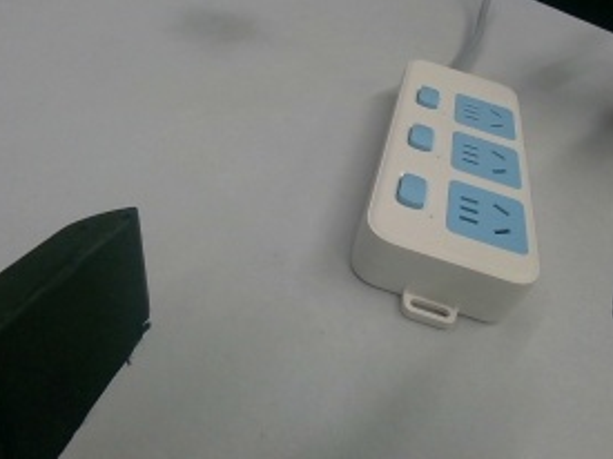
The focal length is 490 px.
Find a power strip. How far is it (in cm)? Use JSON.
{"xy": [446, 239], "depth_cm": 18.7}
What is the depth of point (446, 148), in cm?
23.3
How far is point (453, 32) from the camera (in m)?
0.428
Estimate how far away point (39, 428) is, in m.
0.063
